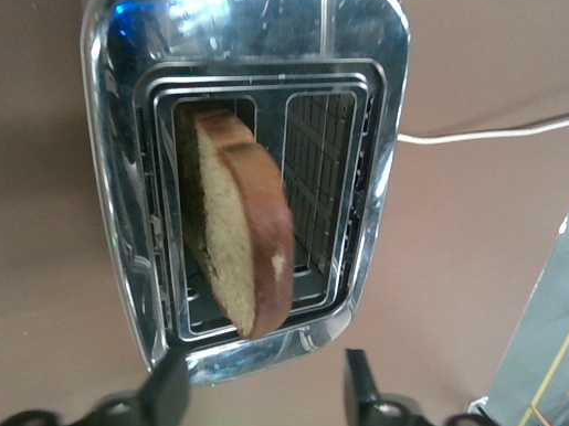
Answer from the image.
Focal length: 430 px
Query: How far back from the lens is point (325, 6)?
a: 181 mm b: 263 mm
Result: a: 181 mm
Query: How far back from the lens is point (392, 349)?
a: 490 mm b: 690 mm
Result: b: 690 mm
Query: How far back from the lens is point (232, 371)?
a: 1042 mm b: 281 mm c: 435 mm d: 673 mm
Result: b: 281 mm
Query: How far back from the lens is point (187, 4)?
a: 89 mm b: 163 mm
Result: b: 163 mm
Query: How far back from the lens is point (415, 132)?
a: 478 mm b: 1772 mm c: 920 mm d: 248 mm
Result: a: 478 mm
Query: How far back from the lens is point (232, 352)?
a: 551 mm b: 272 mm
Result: b: 272 mm
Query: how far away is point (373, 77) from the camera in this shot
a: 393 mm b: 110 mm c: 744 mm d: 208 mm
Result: d: 208 mm
